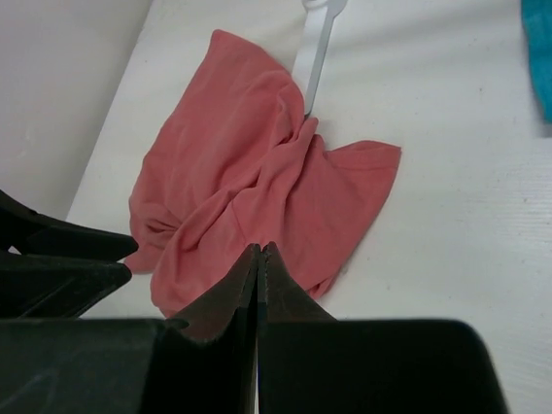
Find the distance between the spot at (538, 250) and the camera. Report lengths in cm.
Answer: 28.6 cm
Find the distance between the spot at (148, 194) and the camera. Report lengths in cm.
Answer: 57.0 cm
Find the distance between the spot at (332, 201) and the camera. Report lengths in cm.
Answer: 37.0 cm
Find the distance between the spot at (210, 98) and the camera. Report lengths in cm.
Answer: 58.2 cm
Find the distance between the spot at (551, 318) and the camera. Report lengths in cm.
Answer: 26.9 cm
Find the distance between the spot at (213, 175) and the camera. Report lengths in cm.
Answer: 44.6 cm
